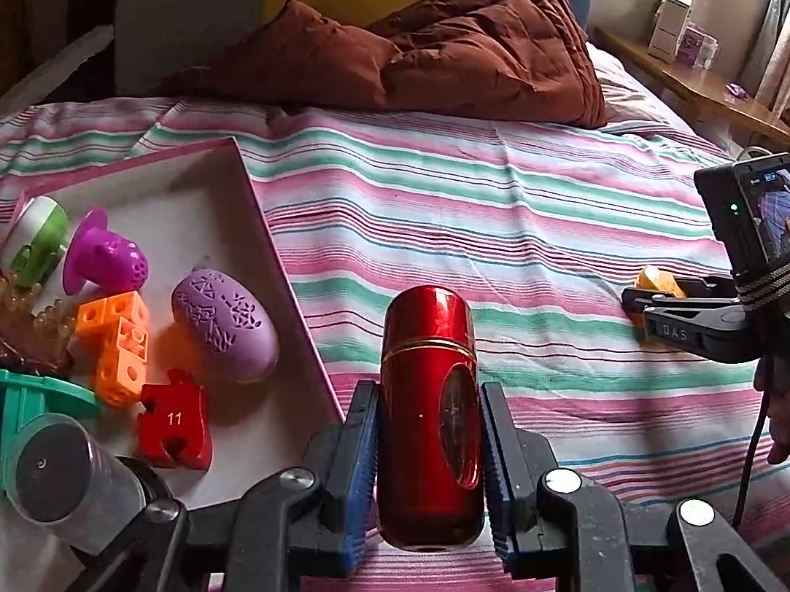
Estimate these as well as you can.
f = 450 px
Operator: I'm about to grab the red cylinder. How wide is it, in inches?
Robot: 1.0
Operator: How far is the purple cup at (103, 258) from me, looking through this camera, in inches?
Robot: 7.9
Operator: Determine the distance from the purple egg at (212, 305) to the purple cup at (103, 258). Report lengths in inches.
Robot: 3.1
